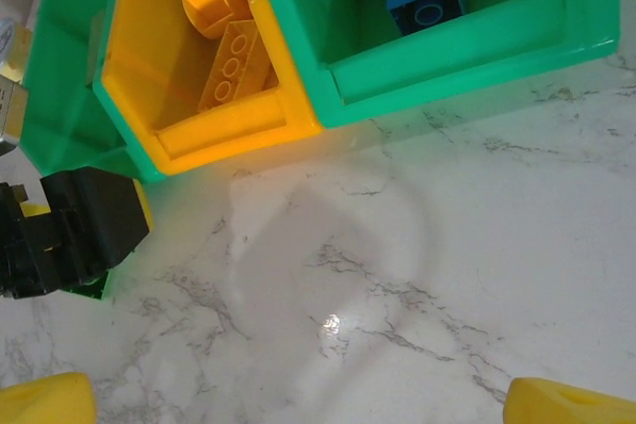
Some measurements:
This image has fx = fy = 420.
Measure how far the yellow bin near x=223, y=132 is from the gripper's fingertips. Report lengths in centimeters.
17.5 cm in a straight line.
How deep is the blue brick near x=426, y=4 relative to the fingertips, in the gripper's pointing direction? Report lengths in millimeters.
149 mm or so.
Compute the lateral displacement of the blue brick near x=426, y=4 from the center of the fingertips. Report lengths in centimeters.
Something like 5.7 cm to the right.
